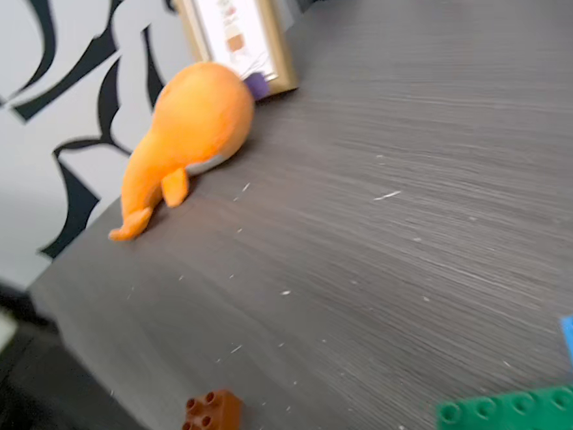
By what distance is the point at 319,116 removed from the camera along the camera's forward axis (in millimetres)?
544

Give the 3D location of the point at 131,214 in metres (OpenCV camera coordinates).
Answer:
(-0.187, 0.004, 0.577)

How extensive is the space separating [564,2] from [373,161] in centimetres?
25.2

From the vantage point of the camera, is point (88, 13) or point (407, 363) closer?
point (407, 363)

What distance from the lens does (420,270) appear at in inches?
11.90

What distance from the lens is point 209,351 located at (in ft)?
1.202

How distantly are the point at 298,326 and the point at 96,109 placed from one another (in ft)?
1.787

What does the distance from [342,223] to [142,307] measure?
226 millimetres

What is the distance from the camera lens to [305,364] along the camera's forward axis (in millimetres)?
302

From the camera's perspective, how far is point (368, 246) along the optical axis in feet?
1.140

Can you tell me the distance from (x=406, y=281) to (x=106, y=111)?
596 mm

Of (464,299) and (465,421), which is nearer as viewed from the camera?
(465,421)

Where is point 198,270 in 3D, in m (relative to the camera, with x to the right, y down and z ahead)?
(-0.086, 0.055, 0.456)

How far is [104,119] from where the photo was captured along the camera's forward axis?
0.742 meters

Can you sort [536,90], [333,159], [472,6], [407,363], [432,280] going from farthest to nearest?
[472,6] → [333,159] → [536,90] → [432,280] → [407,363]

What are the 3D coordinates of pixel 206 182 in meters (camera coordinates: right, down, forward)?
(-0.098, -0.034, 0.586)

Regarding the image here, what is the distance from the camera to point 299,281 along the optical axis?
1.196 ft

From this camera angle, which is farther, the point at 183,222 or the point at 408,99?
the point at 183,222

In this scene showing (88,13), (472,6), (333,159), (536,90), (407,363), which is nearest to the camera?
(407,363)

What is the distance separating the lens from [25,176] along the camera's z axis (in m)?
0.701

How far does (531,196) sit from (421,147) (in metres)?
0.124

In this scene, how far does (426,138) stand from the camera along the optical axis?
0.402m

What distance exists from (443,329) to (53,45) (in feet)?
2.166
